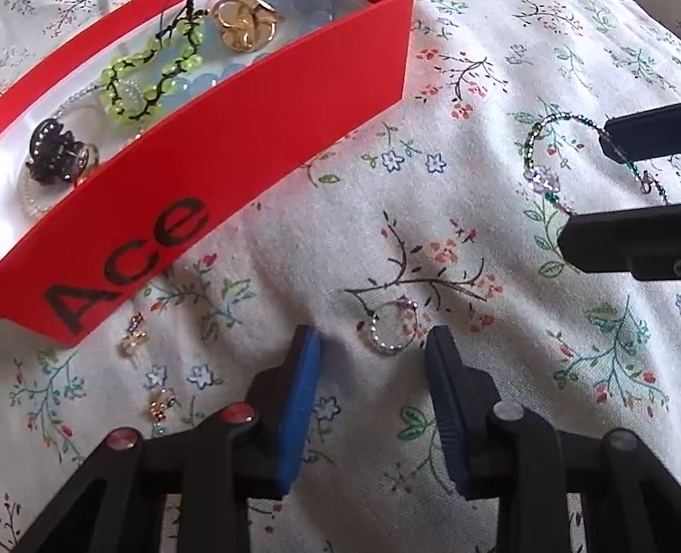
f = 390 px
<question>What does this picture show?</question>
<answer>A robot gripper is poised around a small beaded ring on a flower-patterned cloth, with other jewellery nearby and a red container marked "Ace" holding more accessories.</answer>
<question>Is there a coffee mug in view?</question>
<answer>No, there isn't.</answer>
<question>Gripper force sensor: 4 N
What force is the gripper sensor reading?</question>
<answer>4 N</answer>
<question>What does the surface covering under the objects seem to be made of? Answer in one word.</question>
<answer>Fabric</answer>
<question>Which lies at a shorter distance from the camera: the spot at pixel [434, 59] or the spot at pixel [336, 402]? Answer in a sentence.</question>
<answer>Of the spot at pixel [336, 402] and the spot at pixel [434, 59], the one nearer the lens is the spot at pixel [336, 402].</answer>
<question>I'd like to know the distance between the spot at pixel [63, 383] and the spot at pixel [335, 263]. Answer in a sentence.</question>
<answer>Measured in 3D, the distance from the spot at pixel [63, 383] to the spot at pixel [335, 263] is 4.6 in.</answer>
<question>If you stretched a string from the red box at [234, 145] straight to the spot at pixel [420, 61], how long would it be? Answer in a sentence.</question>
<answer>The distance separating the red box at [234, 145] and the spot at pixel [420, 61] is roughly 4.4 in.</answer>
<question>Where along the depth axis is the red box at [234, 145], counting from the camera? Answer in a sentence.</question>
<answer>From the lens, the red box at [234, 145] is about 4.6 in away.</answer>
